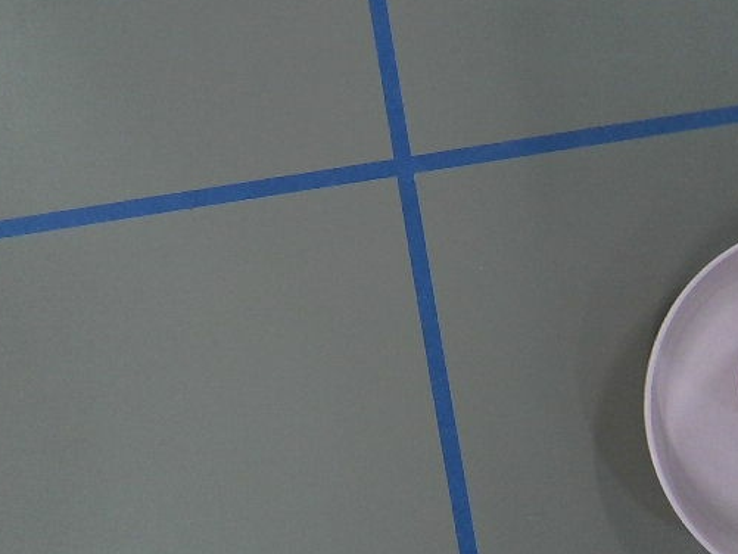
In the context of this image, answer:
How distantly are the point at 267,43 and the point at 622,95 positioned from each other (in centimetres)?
20.6

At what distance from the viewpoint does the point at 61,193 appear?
1.255 feet

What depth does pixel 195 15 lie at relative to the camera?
15.40 inches

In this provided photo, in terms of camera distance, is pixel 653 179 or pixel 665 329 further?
pixel 653 179

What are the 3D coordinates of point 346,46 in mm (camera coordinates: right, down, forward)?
(-13, -132, 394)

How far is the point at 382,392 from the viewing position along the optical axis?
1.259 ft

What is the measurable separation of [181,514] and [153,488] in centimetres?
2.1

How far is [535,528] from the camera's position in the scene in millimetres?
384

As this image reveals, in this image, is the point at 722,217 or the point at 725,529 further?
the point at 722,217

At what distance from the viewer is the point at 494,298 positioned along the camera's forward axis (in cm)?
39.0

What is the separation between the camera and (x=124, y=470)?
376mm

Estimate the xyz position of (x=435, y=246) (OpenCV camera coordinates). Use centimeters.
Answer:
(3.8, -1.7, 39.0)

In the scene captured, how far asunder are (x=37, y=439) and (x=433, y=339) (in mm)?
228

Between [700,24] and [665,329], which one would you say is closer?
[665,329]

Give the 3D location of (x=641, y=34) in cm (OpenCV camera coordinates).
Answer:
(15.8, -14.0, 40.1)

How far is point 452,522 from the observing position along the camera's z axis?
382 millimetres

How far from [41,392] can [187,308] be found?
9.3 cm

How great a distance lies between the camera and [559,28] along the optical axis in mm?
399

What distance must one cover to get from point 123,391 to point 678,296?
31.8 centimetres

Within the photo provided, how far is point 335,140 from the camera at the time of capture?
0.391m

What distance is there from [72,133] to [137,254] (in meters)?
0.078
